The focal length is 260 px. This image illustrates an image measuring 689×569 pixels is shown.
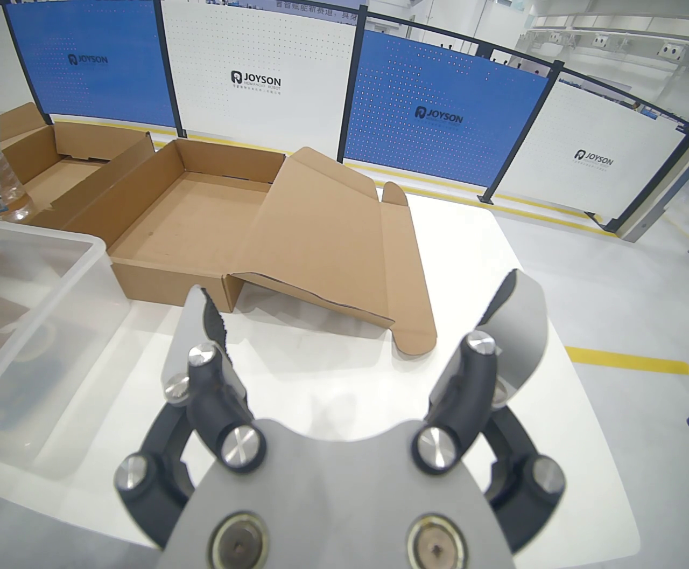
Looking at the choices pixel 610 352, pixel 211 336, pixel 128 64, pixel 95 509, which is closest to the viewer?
pixel 211 336

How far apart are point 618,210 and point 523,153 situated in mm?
1214

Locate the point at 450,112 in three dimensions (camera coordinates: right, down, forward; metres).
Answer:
(0.842, -1.278, 1.998)

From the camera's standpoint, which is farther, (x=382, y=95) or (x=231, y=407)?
(x=382, y=95)

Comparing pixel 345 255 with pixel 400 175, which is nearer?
pixel 345 255

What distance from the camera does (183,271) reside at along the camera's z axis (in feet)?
0.887

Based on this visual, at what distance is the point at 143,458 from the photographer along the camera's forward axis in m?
0.064

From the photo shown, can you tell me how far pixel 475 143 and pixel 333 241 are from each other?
233.2 cm

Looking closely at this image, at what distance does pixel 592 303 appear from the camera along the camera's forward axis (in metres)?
1.559

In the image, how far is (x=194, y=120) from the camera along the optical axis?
223.8 cm

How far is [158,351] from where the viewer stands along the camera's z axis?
270mm

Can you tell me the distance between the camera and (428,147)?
7.247 feet

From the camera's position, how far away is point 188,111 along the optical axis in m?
2.188

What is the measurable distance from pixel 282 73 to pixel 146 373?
93.86 inches

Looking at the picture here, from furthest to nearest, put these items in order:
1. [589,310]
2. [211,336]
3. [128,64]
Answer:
[128,64]
[589,310]
[211,336]

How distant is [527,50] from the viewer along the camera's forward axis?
2.234 m

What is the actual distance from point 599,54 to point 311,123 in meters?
2.707

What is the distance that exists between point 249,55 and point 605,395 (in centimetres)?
306.4

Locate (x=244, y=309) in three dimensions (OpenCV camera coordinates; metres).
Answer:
(-0.125, 0.044, 0.322)

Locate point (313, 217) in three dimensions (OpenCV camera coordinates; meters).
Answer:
(-0.046, -0.086, 0.394)

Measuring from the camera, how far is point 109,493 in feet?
0.606

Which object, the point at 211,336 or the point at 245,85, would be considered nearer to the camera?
the point at 211,336

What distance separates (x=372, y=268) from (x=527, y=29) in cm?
328.5
